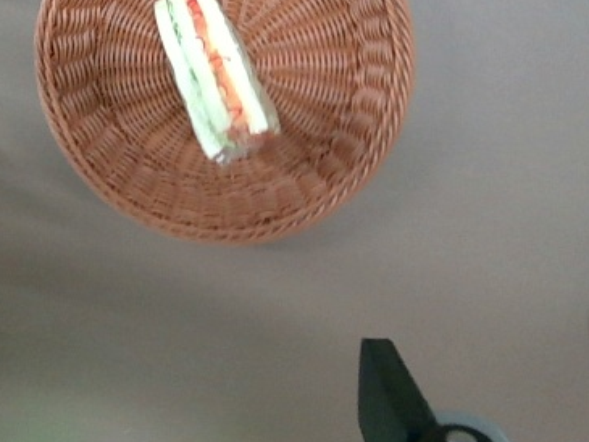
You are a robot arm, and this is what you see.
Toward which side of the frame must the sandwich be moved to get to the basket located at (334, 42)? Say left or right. right
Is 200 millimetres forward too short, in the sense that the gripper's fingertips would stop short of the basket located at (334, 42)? Yes
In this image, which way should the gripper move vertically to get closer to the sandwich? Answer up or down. up
